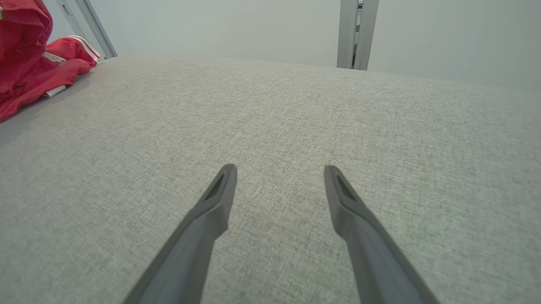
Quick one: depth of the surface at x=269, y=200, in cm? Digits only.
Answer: 12.7
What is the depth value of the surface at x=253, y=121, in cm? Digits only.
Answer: 18.7
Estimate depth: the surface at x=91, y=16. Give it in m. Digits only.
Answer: 0.844
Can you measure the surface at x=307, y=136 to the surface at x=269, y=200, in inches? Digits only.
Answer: 2.4
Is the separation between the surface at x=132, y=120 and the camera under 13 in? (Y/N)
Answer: Y
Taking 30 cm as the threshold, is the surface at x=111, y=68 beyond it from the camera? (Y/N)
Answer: Y
